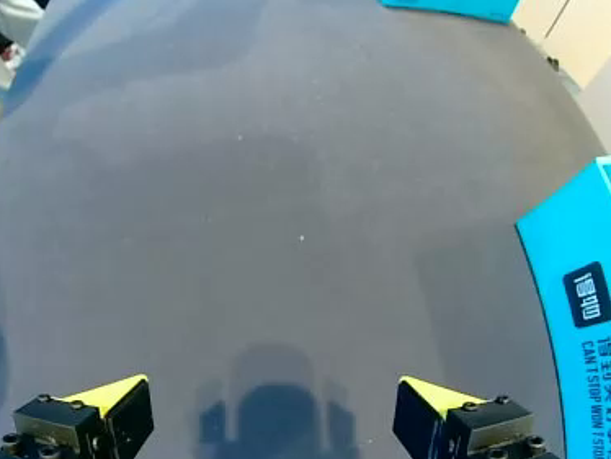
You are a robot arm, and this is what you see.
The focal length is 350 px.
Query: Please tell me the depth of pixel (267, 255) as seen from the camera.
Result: ~304mm
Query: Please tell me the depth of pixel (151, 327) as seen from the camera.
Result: ~269mm
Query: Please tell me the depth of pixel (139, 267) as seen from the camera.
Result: ~289mm
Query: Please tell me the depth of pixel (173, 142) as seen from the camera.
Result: ~344mm
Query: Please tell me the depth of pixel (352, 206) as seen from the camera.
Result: ~330mm
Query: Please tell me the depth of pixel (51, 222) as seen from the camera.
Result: ~296mm
